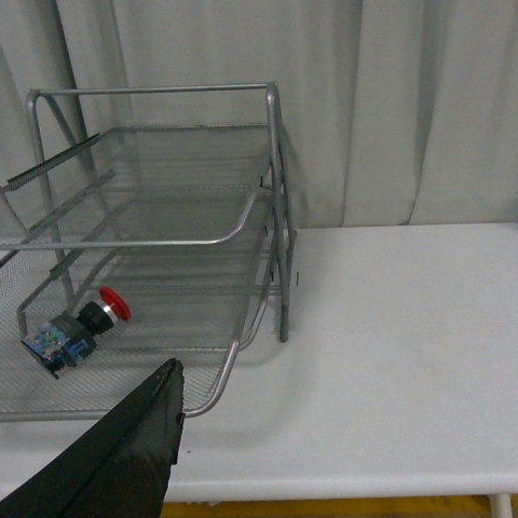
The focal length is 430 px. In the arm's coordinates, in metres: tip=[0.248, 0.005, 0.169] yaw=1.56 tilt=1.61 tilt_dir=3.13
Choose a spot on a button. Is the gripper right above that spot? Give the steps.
Button: at (78, 325)
Spot straight below the gripper: below the picture
Error right in the picture ≈ -0.197 m
Error up in the picture ≈ 0.203 m
Picture right, in the arm's axes = (cos(yaw), sin(yaw)) = (cos(1.56), sin(1.56)) = (0.011, 1.000)
Picture up, in the arm's axes = (-sin(yaw), cos(yaw)) = (-1.000, 0.011)
Move = error right × picture right + error up × picture up = -0.197 × (0.011, 1.000) + 0.203 × (-1.000, 0.011) = (-0.205, -0.195) m
New position = tip + move = (0.248, 0.005) + (-0.205, -0.195) = (0.043, -0.190) m
Distance to move = √((-0.205)² + (-0.195)²) = 0.283 m
Lined up (within 0.02 m)? 0.283 ≥ 0.02, so no
